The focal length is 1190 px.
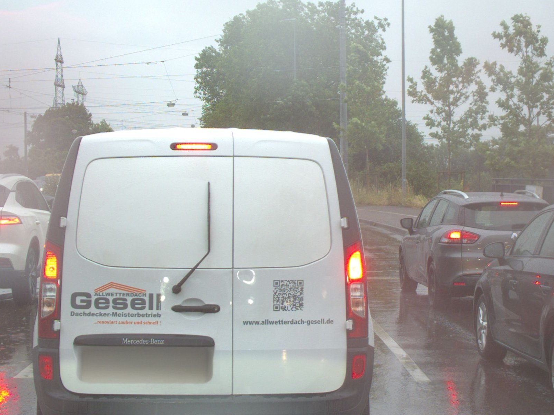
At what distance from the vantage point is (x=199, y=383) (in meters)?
5.74

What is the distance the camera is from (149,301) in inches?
227

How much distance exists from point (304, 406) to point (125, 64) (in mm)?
1866

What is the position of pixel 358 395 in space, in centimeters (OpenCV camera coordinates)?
(40, 91, 579)

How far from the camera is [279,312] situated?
579 cm

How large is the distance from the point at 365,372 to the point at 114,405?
123 centimetres

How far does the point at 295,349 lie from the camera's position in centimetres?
575

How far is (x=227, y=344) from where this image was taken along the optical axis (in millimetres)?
5738

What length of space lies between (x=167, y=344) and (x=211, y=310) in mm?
267

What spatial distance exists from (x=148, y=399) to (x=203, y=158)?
132 centimetres

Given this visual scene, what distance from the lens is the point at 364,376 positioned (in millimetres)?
5786

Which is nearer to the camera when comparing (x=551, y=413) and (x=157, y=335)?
(x=157, y=335)

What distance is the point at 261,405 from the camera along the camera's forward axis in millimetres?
5759

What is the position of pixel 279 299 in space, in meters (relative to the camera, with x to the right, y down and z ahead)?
(0.01, 0.45, 5.78)

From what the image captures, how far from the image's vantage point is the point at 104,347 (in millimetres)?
5722

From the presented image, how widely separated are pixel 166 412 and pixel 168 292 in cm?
57

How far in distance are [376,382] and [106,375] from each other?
131 cm

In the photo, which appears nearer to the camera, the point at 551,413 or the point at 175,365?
the point at 175,365

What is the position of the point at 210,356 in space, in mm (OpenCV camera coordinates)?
(-323, 718, 5771)

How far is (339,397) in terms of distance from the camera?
5.80 metres
